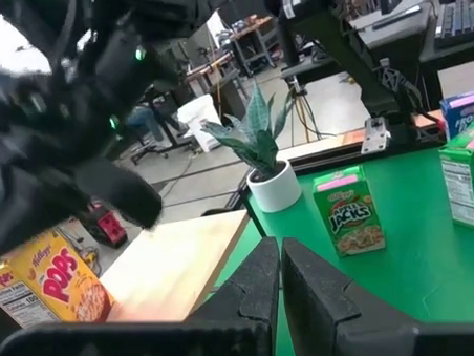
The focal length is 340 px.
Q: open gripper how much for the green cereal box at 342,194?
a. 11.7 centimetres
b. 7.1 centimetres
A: b
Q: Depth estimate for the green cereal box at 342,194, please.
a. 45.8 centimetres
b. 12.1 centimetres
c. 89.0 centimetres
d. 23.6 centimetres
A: a
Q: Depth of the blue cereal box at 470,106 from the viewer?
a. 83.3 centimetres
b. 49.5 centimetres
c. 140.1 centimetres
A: b
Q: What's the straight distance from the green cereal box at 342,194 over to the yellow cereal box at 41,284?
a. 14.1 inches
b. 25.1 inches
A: a
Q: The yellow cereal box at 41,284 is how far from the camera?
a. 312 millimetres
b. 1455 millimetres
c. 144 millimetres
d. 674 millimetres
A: a
